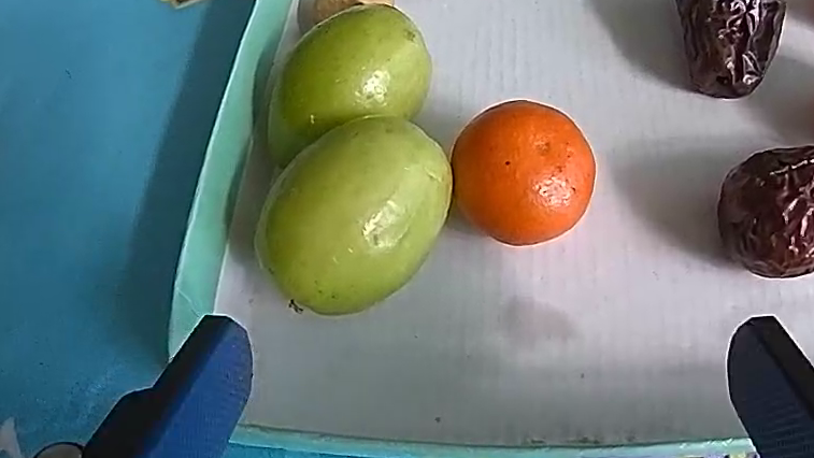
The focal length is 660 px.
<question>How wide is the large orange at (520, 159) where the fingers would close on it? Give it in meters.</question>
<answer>0.034</answer>
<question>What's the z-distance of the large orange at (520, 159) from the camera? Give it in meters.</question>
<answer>0.152</answer>
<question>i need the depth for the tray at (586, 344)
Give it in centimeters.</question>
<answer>15.5</answer>
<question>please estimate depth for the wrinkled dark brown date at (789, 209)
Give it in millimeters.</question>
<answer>147</answer>
